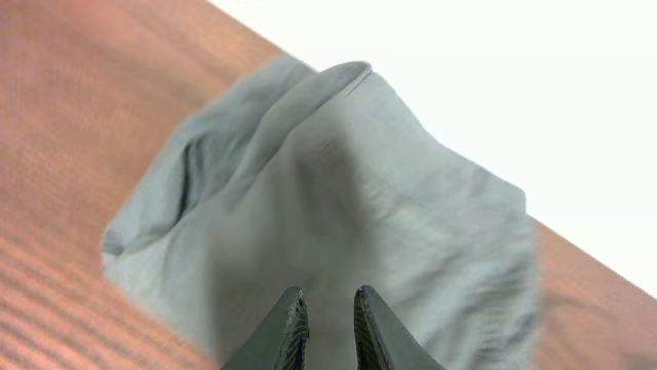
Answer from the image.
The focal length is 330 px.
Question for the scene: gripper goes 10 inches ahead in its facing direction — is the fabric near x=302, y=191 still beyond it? no
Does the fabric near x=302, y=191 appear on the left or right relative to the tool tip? left
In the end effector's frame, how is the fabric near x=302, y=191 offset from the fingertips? left 0.8 inches / down 1.5 inches / forward 5.7 inches
